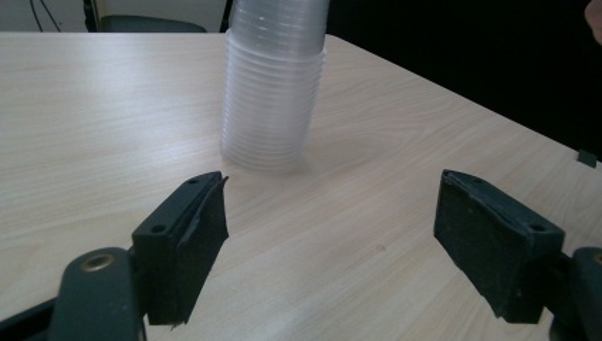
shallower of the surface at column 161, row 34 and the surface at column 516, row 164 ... The surface at column 516, row 164
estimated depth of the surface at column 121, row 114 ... 10.7 inches
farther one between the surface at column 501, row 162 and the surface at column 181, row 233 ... The surface at column 501, row 162
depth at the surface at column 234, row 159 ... 9.5 inches
